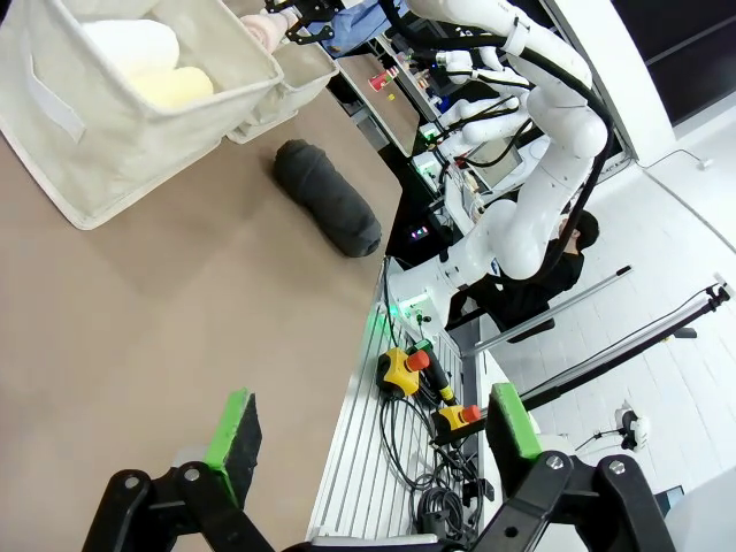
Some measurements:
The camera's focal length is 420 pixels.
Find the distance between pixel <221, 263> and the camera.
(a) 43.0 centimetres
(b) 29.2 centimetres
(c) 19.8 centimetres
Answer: a
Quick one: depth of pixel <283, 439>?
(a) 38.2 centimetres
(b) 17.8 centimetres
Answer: a
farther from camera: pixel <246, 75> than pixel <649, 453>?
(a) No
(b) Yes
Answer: a
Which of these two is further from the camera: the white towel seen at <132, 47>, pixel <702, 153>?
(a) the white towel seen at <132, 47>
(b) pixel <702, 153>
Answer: b
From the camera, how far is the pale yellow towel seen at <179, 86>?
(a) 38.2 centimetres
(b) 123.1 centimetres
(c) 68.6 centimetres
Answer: a
